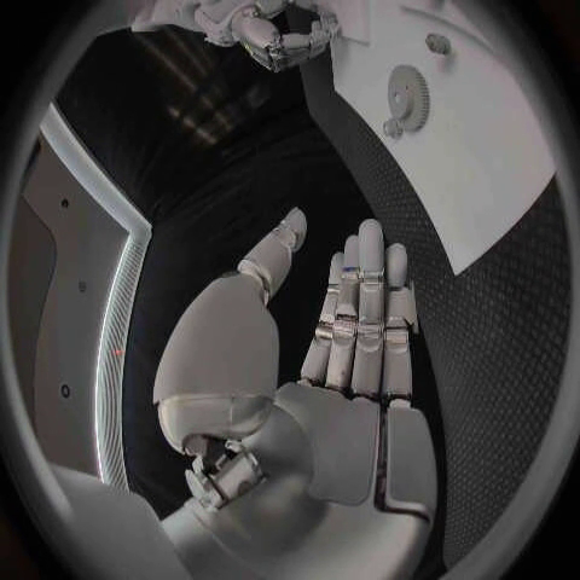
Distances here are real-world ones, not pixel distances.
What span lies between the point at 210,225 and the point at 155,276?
653 mm

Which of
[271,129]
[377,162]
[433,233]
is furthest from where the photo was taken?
[271,129]

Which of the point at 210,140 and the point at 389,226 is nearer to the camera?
the point at 389,226

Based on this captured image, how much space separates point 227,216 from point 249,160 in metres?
0.476

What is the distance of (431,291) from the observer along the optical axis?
179 millimetres

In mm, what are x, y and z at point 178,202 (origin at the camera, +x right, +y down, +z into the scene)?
(-1141, -708, 1313)

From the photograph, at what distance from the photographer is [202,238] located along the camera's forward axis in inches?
40.58

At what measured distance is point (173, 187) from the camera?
1.210 meters

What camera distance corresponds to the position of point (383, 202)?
25.8 centimetres

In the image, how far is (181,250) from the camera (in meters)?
1.069

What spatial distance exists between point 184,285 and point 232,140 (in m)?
1.057

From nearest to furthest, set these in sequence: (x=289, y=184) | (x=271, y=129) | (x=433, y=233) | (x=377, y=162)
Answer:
(x=433, y=233), (x=377, y=162), (x=289, y=184), (x=271, y=129)

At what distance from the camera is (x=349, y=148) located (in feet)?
1.047

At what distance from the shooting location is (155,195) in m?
1.151

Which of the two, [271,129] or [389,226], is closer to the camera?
[389,226]

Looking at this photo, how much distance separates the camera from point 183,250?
106.4 centimetres

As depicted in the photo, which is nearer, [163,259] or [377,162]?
[377,162]

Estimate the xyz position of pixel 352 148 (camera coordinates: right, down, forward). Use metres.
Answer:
(0.140, -0.264, 0.308)

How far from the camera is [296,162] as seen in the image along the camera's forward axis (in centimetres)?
94.8

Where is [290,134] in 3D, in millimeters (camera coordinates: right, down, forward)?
(-10, -1004, 1087)

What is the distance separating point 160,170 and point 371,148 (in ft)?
5.438

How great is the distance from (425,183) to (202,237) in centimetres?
121.6

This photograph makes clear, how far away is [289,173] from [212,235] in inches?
24.09
